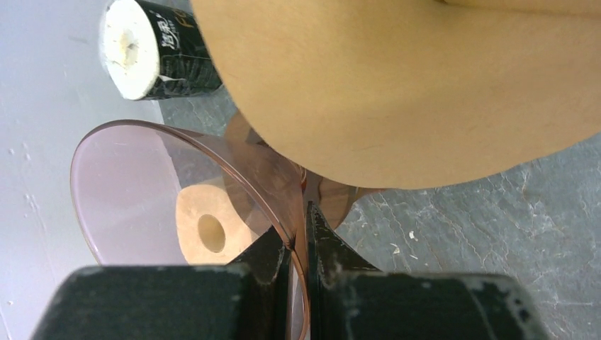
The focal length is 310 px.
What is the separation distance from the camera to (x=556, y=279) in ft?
0.80

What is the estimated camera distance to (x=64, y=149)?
38.3cm

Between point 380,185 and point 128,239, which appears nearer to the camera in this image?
point 380,185

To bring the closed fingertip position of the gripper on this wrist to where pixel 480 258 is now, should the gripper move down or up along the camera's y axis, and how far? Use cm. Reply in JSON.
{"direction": "down", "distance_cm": 6.0}

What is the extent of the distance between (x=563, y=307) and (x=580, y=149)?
129 millimetres

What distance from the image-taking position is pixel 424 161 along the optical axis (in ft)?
0.21

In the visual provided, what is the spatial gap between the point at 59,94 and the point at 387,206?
1.400 ft

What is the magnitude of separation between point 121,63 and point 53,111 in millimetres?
140

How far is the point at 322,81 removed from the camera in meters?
0.09

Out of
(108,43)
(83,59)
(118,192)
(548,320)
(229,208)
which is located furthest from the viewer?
(83,59)

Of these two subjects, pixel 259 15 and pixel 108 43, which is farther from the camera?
pixel 108 43

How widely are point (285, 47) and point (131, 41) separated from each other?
0.29m

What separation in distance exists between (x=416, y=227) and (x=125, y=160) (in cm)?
25.2

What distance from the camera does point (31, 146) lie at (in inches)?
14.11

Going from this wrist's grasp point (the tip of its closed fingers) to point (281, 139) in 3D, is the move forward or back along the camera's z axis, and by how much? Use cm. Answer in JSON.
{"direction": "back", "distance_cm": 6.4}

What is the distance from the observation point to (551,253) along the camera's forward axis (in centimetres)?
24.2

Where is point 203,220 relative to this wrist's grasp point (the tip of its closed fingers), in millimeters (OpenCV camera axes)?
(-68, 15, 59)

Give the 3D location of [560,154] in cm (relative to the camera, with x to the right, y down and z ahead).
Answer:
(19.0, -1.2, 22.5)

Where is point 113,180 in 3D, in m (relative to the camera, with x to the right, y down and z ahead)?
(-0.113, 0.006, 0.179)

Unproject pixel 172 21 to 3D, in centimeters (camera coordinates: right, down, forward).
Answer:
(-13.8, -15.5, 31.6)

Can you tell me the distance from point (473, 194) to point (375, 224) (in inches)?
3.93

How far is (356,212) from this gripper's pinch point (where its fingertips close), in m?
0.19

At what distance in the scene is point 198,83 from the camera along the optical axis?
0.36 metres

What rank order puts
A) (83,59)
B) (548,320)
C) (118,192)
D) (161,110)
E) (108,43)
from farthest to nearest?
(161,110), (83,59), (108,43), (548,320), (118,192)

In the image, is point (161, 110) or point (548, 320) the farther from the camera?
point (161, 110)

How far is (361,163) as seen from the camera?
7.4cm

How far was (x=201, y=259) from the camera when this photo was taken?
0.685ft
